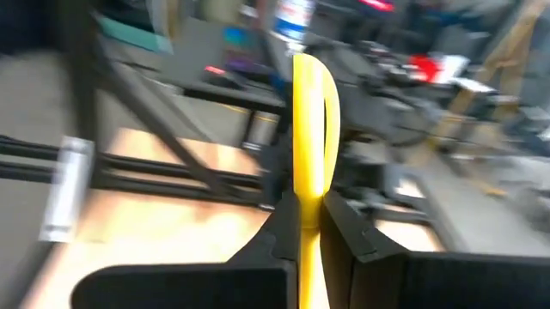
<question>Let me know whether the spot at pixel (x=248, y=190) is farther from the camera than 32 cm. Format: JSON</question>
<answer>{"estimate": true}</answer>
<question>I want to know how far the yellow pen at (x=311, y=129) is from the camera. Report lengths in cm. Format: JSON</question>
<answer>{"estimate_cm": 9.6}</answer>
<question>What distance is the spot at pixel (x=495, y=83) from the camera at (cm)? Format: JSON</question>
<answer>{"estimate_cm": 264.4}</answer>
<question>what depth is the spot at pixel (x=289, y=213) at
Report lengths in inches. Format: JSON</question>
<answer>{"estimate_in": 3.3}</answer>
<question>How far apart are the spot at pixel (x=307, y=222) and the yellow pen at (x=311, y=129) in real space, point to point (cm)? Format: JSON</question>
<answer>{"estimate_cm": 3.2}</answer>
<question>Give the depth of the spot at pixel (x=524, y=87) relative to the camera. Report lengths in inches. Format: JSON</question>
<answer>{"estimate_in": 102.8}</answer>
